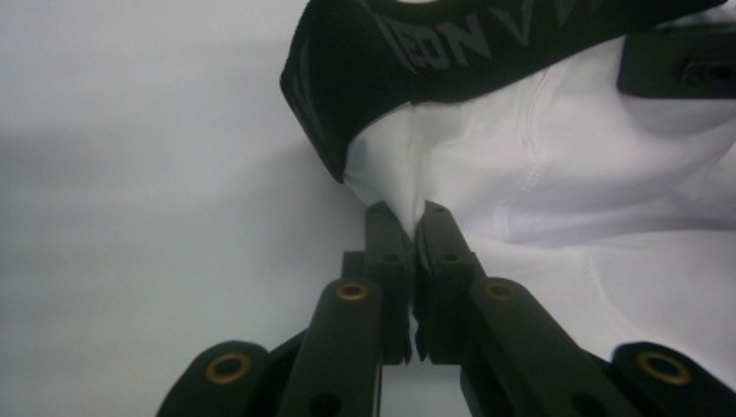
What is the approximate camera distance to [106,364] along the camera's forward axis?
0.11 metres

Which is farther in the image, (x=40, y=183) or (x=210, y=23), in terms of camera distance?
(x=210, y=23)

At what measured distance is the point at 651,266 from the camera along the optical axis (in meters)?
0.16

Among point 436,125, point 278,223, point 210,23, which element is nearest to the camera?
point 436,125

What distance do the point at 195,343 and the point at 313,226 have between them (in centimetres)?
5.5

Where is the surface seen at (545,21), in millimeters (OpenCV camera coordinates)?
(50, -52, 104)

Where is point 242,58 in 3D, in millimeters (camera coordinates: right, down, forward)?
(-55, -66, 165)

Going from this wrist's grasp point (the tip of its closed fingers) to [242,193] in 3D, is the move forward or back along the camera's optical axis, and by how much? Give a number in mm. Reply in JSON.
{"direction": "forward", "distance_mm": 28}

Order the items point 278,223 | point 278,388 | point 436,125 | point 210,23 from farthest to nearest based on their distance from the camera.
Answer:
point 210,23
point 278,223
point 436,125
point 278,388

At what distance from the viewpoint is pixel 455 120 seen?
11.9 centimetres

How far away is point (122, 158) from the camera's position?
0.448 feet

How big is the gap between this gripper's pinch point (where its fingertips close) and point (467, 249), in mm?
35

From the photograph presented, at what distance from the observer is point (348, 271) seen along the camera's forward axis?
0.08 m

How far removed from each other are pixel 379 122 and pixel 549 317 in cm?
5.4

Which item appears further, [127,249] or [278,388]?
[127,249]

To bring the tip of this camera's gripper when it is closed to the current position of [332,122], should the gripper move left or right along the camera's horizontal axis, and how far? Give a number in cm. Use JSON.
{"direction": "left", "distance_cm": 1.8}

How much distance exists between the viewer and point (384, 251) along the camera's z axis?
0.08 metres

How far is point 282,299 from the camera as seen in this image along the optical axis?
13.1 cm

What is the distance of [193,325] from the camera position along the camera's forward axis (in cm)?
12.2

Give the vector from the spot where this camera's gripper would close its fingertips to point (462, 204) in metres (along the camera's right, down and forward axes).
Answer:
(0.022, -0.009, 0.012)

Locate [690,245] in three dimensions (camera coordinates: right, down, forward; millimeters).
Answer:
(144, 17, 167)

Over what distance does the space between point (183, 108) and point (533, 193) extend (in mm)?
138

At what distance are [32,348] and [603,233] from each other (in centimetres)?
20.6

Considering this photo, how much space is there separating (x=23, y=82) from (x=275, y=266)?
11.7 centimetres

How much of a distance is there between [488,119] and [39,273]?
151mm

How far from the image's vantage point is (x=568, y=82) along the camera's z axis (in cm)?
12.4
